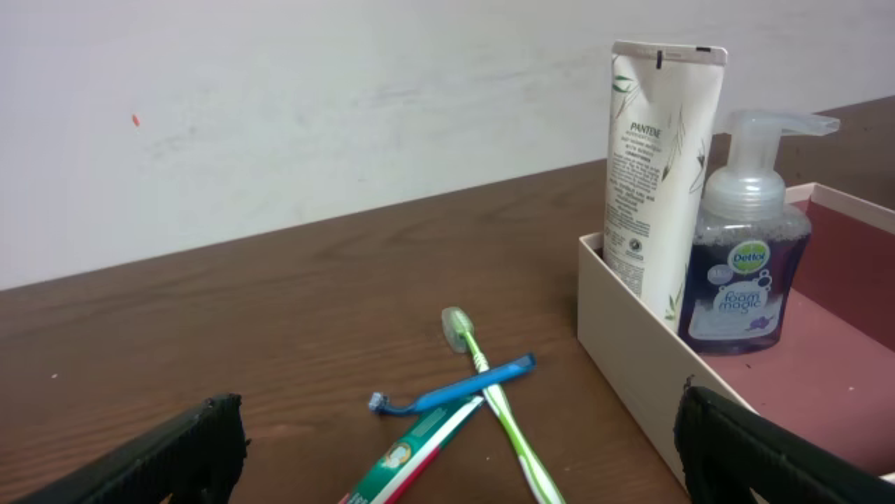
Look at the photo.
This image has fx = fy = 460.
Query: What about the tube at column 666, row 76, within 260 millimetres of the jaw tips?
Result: Yes.
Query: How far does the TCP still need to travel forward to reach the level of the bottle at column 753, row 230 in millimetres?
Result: Estimated 181 millimetres.
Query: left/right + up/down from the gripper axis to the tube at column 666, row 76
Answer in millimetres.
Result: In the end effector's frame, pointing the fingers straight at the tube at column 666, row 76 calls for a shift of 107 millimetres to the right and 53 millimetres up.
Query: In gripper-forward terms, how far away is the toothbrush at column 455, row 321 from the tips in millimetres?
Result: Still 237 millimetres.
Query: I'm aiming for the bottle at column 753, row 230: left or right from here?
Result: Right!
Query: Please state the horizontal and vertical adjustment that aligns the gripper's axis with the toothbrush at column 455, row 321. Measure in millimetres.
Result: You'd move 3 millimetres to the right and 140 millimetres down.
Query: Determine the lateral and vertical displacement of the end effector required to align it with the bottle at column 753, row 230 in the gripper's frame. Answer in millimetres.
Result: In the gripper's frame, pointing the fingers straight at the bottle at column 753, row 230 calls for a shift of 183 millimetres to the right and 35 millimetres down.
